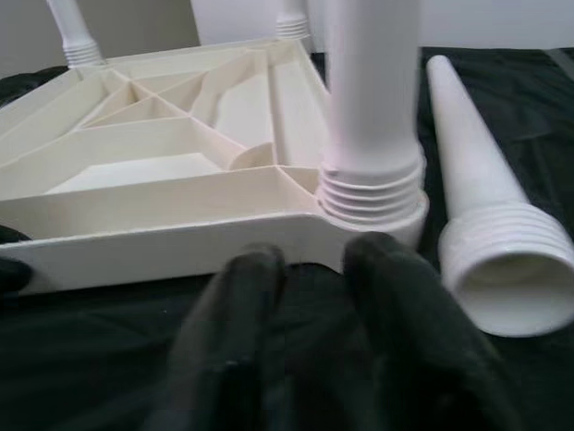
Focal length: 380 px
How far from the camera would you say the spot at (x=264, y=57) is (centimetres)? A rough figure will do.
around 38 centimetres
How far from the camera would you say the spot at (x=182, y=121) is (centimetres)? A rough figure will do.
around 25 centimetres
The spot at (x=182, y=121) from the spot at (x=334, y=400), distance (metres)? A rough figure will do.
around 0.20 metres
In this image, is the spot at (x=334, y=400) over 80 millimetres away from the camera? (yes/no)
yes
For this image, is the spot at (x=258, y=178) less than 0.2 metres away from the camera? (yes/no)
yes
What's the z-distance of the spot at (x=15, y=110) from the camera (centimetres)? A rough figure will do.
around 26 centimetres
